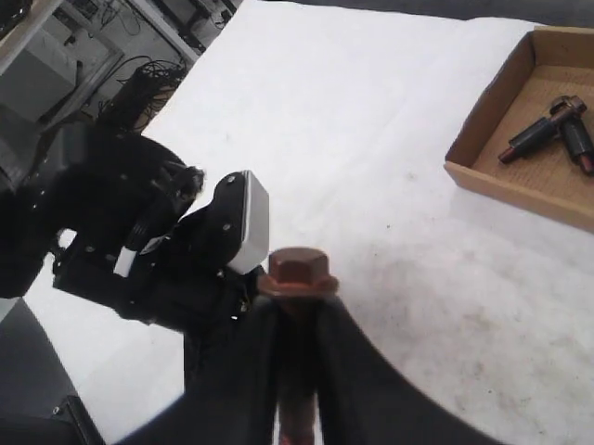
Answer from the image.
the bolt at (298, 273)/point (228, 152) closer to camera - the bolt at (298, 273)
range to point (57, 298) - 64cm
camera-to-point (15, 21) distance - 148cm
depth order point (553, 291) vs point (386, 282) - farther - point (386, 282)
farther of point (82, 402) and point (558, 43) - point (82, 402)
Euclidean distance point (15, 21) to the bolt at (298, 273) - 176cm
